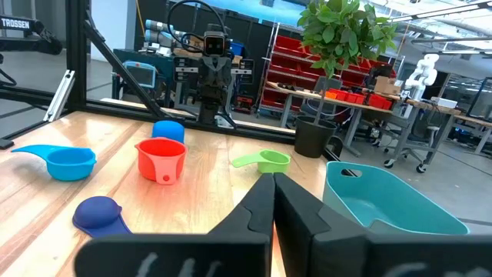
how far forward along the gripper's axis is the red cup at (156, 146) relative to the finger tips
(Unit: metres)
0.34 metres.
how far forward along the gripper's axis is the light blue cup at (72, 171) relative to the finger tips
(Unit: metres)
0.24 metres.
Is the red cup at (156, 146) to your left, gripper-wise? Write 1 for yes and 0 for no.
1
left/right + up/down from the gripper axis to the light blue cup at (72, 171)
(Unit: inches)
Left: 11 inches, down: 5 inches.
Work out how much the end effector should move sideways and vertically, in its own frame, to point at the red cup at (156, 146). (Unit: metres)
Left: 0.18 metres, down: 0.12 metres.
